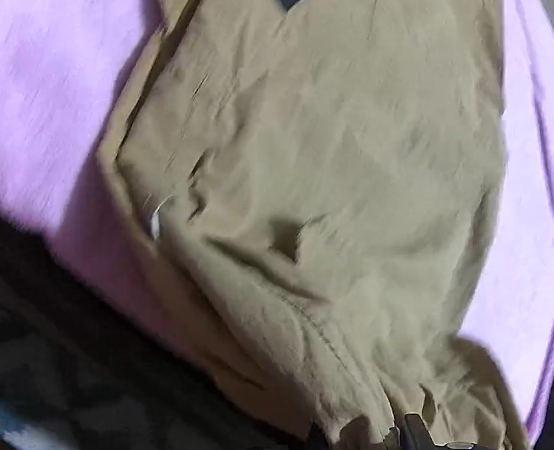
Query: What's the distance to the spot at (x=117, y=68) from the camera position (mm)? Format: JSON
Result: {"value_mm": 197}
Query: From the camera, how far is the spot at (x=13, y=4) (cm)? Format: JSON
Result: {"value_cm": 16.4}
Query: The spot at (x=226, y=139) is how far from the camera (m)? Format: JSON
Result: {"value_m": 0.206}
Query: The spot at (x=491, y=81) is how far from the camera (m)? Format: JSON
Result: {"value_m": 0.365}
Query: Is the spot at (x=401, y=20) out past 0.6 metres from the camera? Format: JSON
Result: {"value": false}
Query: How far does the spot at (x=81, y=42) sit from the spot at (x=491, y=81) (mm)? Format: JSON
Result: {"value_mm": 314}
